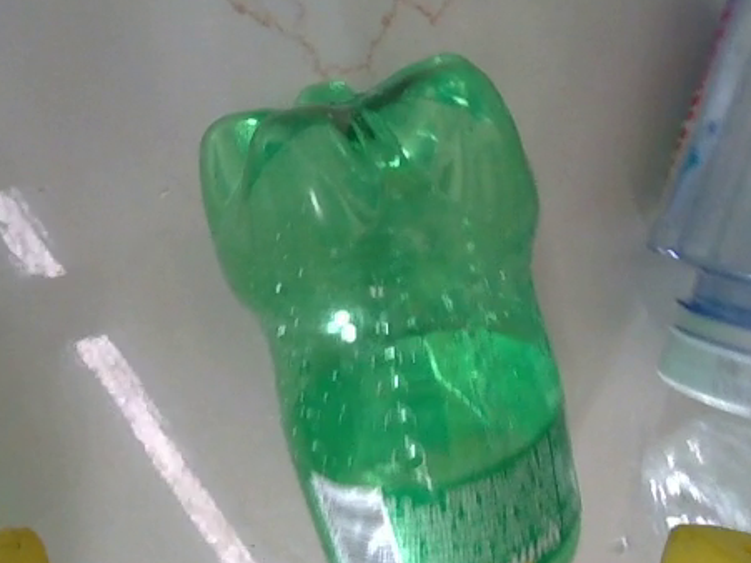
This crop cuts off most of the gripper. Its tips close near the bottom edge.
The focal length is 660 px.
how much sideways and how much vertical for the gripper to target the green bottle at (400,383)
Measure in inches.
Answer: 0.3 in right and 0.4 in up.
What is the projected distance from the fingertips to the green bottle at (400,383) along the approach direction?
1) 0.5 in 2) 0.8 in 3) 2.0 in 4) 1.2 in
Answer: 4
